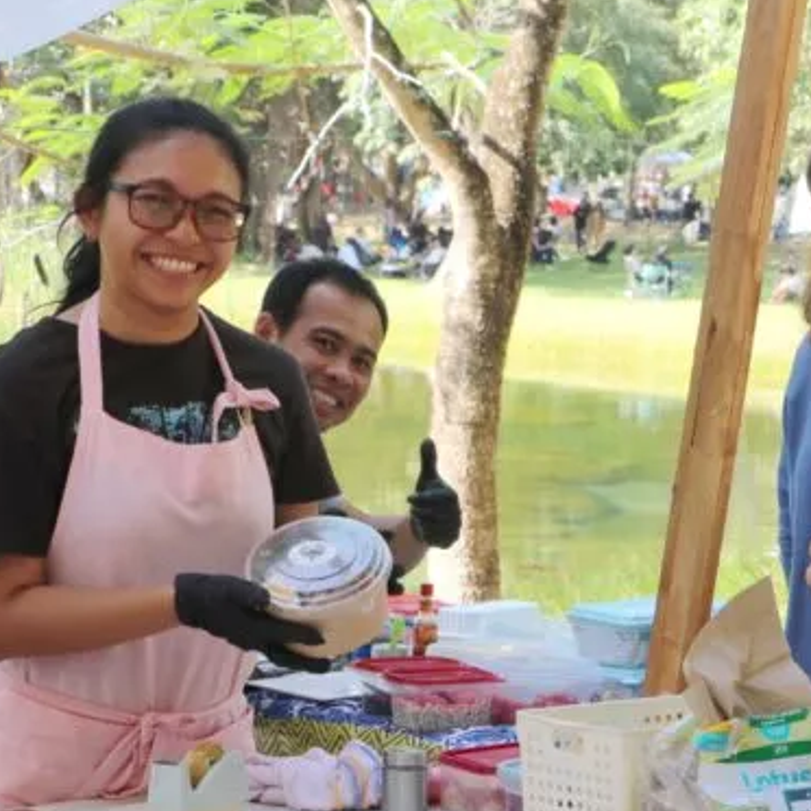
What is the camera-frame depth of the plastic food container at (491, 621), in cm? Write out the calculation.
Edge pixels: (437, 620), (545, 620)
Real size across the line of sight: about 24.3 cm
Size in pixels = 545 - 437 = 108 px
Focal length: about 2000 px
Distance from the camera = focal length * real size / size in pixels = 2000 * 24.3 / 108 = 450.0 cm
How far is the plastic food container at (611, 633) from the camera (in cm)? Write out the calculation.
Edge pixels: (567, 616), (654, 616)
Real size across the line of sight: about 17.5 cm
Size in pixels = 654 - 567 = 87 px
Distance from the camera = focal length * real size / size in pixels = 2000 * 17.5 / 87 = 402.3 cm
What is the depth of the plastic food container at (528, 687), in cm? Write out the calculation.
Edge pixels: (451, 649), (603, 689)
Real size across the line of sight: about 30.0 cm
Size in pixels = sqrt((603 - 451)^2 + (689 - 649)^2) = 157 px
Distance from the camera = focal length * real size / size in pixels = 2000 * 30.0 / 157 = 382.2 cm
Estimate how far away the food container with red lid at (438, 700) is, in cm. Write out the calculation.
Edge pixels: (372, 684), (503, 684)
Real size across the line of sight: about 21.7 cm
Size in pixels = 503 - 372 = 131 px
Distance from the camera = focal length * real size / size in pixels = 2000 * 21.7 / 131 = 331.3 cm
